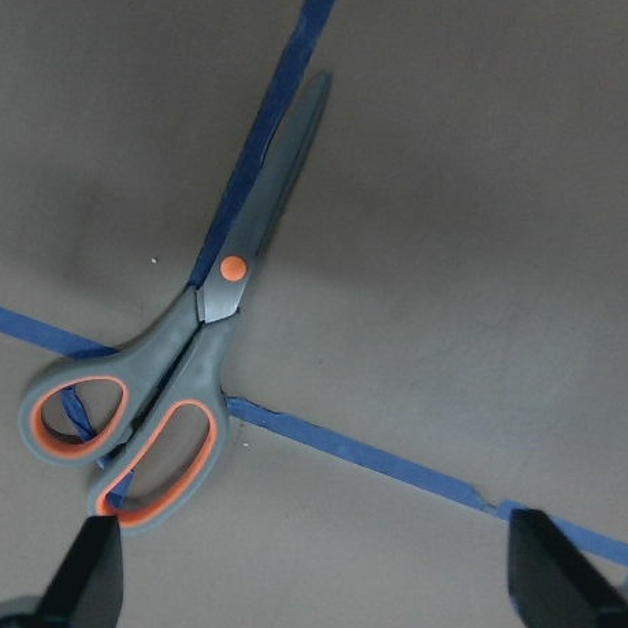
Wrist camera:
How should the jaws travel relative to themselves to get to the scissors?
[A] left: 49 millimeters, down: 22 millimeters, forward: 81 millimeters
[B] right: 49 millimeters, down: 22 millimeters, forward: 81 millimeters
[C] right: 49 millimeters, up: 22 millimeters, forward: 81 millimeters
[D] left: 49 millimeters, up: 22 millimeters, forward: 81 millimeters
D
